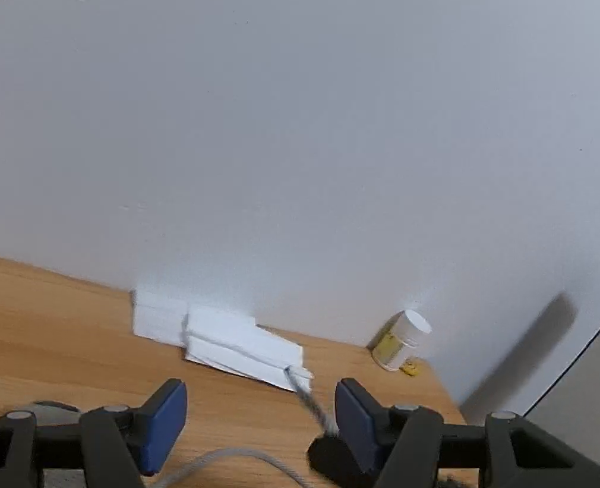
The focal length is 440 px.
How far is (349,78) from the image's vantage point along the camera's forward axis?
0.337m

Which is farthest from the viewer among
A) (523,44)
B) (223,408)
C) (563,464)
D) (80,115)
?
(523,44)

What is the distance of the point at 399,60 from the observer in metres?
0.340

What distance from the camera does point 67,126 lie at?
0.284m

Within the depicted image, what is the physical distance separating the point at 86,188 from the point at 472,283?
0.455 meters

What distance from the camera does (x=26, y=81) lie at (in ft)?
0.831

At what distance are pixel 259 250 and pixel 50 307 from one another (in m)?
0.191

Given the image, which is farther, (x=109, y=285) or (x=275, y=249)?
(x=275, y=249)

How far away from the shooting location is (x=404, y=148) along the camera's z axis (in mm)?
391

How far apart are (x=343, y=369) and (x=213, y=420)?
193 millimetres

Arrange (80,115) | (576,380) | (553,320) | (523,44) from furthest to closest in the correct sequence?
1. (553,320)
2. (576,380)
3. (523,44)
4. (80,115)

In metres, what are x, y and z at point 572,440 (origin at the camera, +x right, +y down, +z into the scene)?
(0.413, 0.279, 0.522)

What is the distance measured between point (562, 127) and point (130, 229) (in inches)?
18.51

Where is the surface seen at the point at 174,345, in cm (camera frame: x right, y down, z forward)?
(-10.6, 8.6, 35.9)

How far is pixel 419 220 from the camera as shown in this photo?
44.5 cm

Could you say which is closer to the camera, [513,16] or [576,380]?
[513,16]

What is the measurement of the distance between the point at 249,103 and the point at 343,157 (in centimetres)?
9.7

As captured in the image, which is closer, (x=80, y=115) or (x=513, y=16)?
(x=80, y=115)

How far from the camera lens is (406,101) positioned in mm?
364

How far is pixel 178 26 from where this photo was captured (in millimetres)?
273

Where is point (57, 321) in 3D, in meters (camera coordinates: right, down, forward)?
(-0.187, 0.058, 0.304)

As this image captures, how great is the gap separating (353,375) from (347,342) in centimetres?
5.4

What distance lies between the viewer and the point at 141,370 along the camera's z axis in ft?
1.035
